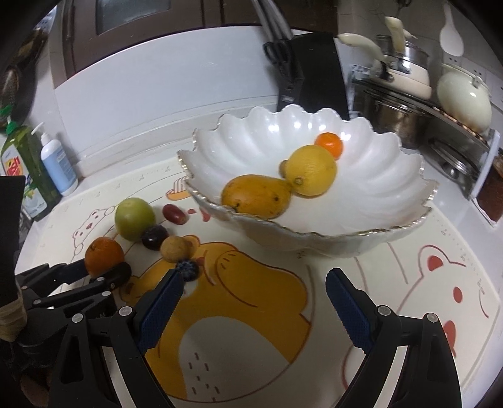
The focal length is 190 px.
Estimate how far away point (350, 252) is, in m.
0.122
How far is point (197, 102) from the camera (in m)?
0.362
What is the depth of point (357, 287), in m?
0.143
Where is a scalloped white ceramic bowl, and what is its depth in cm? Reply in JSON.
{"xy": [376, 199], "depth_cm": 20.2}
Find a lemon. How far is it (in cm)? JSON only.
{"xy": [311, 167], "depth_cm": 17.9}
